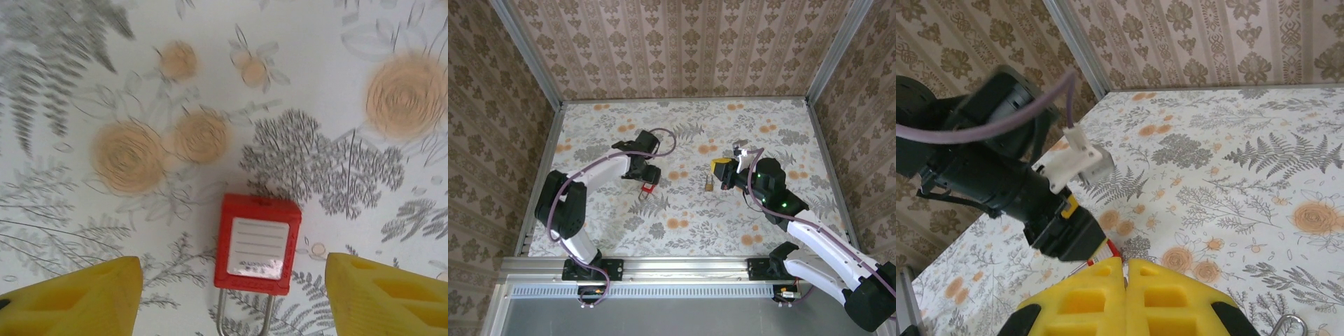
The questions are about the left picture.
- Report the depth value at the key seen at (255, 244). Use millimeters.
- 133 mm
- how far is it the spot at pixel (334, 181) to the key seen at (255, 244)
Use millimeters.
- 54 mm
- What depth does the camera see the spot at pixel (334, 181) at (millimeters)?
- 145 mm
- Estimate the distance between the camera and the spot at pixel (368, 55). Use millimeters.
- 133 mm
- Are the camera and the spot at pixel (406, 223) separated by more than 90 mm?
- Yep
